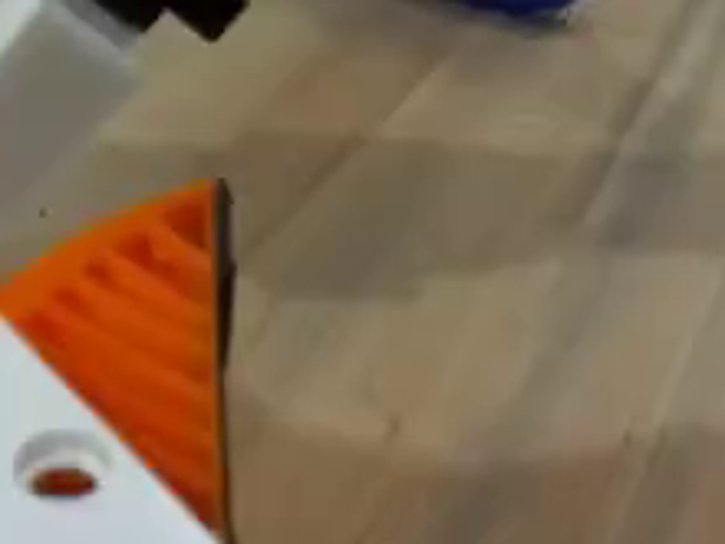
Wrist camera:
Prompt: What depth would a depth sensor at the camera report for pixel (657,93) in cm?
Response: 57.8 cm

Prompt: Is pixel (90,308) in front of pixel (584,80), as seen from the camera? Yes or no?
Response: yes

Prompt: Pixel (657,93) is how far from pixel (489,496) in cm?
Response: 27.1 cm

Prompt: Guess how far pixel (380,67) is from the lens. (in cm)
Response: 54.8 cm

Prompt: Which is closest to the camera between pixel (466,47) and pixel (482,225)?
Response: pixel (482,225)

